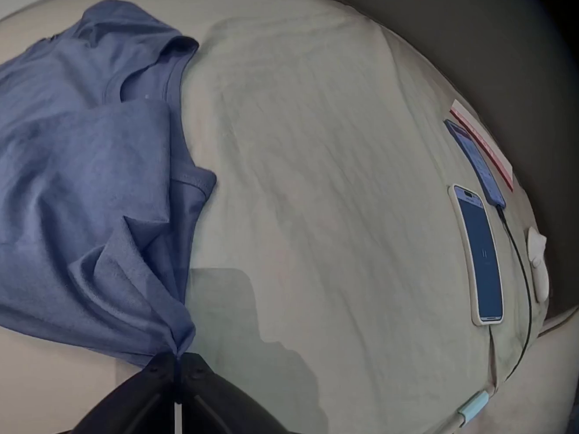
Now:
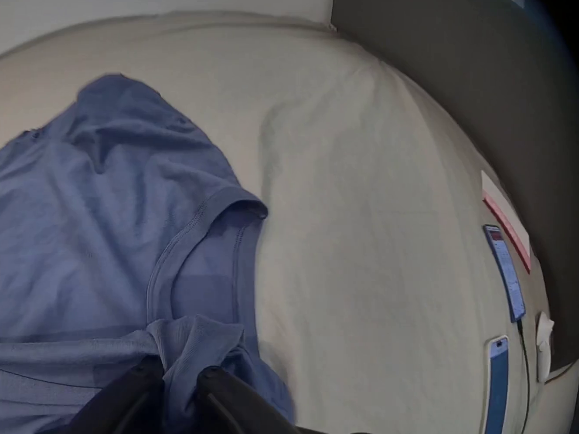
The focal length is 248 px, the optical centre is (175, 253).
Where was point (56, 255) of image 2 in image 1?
[55, 81]
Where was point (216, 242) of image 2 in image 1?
[162, 62]
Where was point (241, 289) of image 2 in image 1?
[173, 76]
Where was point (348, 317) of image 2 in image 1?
[262, 96]
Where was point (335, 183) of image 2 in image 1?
[267, 47]
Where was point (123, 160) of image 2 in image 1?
[111, 39]
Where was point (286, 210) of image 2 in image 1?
[219, 53]
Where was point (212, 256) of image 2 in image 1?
[158, 66]
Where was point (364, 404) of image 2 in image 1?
[283, 146]
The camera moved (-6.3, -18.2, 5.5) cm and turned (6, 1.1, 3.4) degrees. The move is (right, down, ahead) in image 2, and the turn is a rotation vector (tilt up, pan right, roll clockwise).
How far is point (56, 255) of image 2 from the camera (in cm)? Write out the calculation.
Match in image 1: (55, 81)
Lens distortion: too large to triangulate
Estimated depth ≈ 20.2 cm
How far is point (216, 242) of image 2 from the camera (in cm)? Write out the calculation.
Match in image 1: (162, 62)
Lens distortion: too large to triangulate
Estimated depth ≈ 19.3 cm
